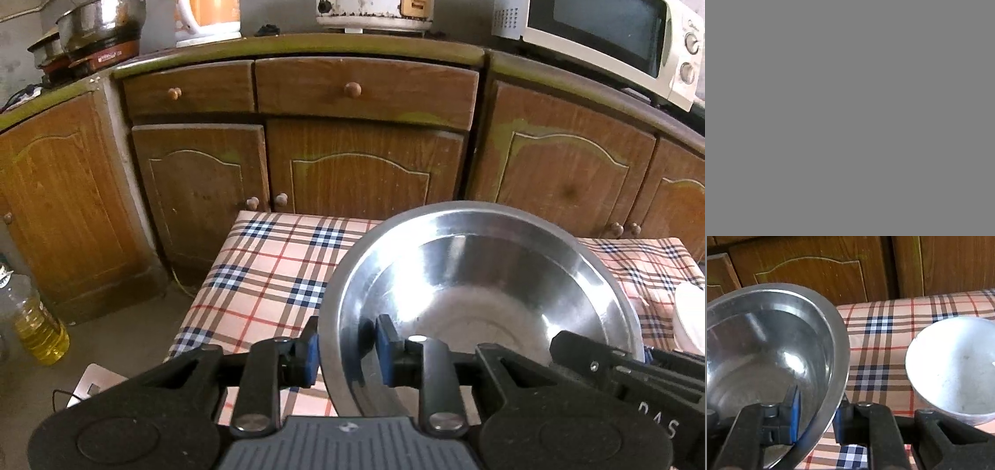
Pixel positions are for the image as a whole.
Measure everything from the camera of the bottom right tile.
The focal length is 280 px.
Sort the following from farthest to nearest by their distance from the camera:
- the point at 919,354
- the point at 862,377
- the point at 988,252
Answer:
the point at 988,252 > the point at 862,377 > the point at 919,354

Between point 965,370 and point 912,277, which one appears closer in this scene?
point 965,370

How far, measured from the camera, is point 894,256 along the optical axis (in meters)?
0.577

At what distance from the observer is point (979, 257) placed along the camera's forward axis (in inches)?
19.80

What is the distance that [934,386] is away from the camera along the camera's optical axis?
0.298 meters

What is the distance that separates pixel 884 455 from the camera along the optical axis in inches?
2.69

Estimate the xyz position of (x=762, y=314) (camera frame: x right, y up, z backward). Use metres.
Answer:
(-0.061, 0.026, -0.188)

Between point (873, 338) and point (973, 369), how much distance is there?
0.153m

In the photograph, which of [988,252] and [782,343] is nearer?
[782,343]

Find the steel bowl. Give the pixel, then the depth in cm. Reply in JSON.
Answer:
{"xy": [750, 346], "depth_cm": 19.5}

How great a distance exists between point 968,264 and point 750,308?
47.7 centimetres

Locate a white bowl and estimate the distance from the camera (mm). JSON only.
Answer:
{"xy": [969, 366], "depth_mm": 306}

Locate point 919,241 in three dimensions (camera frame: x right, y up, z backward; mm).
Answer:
(139, 212, -510)

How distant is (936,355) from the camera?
11.93 inches

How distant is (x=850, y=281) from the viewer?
61.4 centimetres

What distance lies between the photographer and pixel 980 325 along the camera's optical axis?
0.293 m

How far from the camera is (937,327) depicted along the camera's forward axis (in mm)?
299

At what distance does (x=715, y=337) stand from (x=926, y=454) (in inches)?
6.71

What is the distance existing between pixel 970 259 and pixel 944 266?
5.8cm
